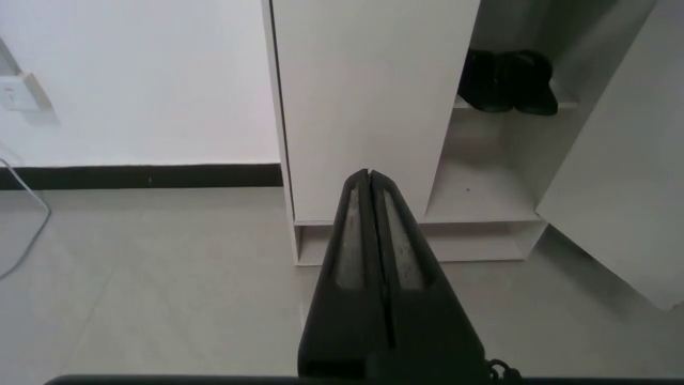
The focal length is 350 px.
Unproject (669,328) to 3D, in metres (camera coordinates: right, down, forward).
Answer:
(0.559, 0.224, 0.587)

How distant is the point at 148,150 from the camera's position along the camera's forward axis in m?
0.73

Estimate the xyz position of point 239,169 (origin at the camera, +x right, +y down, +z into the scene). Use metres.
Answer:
(-0.219, -0.060, 0.773)

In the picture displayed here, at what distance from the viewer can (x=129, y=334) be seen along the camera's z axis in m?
0.55

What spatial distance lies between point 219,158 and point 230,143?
4.7cm

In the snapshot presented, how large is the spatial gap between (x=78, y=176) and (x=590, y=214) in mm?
975

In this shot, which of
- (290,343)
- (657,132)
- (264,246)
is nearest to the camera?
(657,132)

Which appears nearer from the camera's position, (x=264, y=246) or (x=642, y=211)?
(x=642, y=211)

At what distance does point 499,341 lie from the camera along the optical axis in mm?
562

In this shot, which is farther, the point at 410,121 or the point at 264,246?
the point at 264,246

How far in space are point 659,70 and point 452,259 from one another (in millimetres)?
405

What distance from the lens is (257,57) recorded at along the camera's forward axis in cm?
61.5

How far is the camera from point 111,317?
1.881 feet

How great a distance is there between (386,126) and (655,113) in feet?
1.02

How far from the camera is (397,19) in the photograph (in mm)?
355

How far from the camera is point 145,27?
0.57m

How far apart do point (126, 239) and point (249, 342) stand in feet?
1.13

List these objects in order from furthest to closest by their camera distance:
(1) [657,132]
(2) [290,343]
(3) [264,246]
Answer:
(3) [264,246] > (2) [290,343] > (1) [657,132]

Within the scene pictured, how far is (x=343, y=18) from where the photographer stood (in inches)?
13.78

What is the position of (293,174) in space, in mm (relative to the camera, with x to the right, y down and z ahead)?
(-63, -30, 481)

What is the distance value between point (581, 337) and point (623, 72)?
0.42m

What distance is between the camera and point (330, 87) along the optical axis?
0.40 metres

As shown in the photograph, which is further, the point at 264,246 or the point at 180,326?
the point at 264,246
